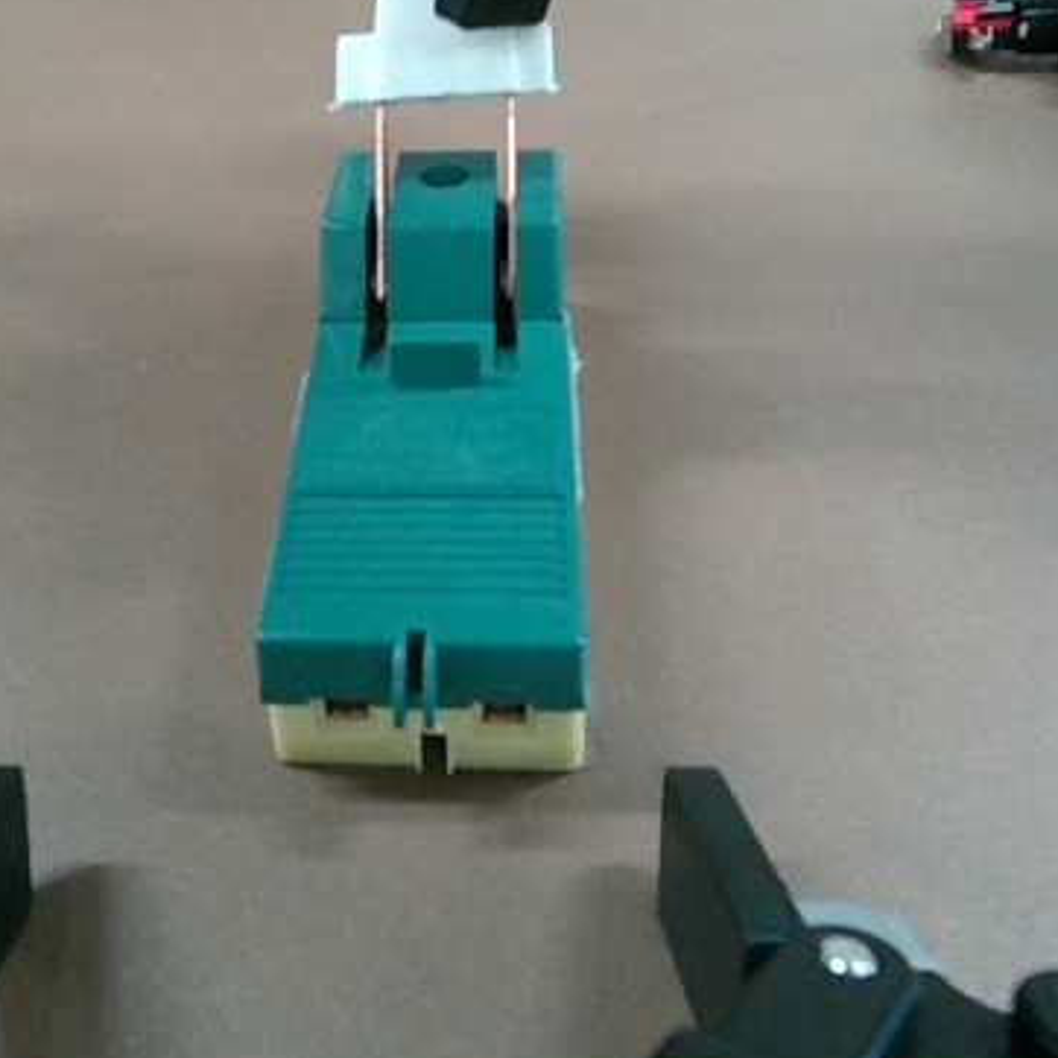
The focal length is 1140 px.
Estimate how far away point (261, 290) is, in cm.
26.4
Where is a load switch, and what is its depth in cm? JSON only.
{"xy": [425, 492], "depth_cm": 16.7}
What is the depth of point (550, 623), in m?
0.148
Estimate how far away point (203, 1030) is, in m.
0.137
